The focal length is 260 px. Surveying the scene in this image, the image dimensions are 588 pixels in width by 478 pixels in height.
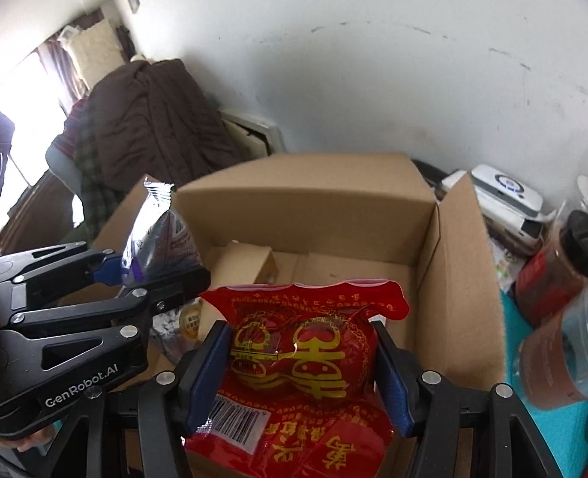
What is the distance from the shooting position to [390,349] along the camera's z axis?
0.285 feet

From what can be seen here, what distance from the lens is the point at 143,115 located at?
1.696ft

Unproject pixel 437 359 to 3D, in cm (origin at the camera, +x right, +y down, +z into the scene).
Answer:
(8.0, 6.6, 12.0)

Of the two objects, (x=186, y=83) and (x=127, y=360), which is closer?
(x=127, y=360)

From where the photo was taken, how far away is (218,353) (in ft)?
0.30

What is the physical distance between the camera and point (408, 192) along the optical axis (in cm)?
17.8

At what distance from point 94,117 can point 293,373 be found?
0.69m

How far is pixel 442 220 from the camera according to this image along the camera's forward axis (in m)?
0.16

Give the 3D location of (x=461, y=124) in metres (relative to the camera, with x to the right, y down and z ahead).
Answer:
(0.212, -0.151, 0.267)

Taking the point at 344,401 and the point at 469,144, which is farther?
the point at 469,144

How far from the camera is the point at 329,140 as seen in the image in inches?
20.86

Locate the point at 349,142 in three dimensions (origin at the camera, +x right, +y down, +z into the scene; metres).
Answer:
(0.107, -0.187, 0.482)

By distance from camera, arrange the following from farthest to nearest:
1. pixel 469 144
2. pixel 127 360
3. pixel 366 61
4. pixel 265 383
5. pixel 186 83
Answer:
pixel 186 83, pixel 366 61, pixel 469 144, pixel 265 383, pixel 127 360

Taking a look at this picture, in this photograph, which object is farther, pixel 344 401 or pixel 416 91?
pixel 416 91

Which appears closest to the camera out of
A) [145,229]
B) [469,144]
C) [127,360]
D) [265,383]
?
[127,360]

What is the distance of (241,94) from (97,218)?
0.54 meters

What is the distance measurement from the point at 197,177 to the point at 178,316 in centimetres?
59.7

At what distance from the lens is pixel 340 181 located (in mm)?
208

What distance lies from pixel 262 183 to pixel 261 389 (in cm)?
16.3

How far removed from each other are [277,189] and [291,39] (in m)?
0.40

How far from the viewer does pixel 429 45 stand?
0.23 m

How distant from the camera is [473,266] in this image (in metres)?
0.11

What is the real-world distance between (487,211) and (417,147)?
0.554ft
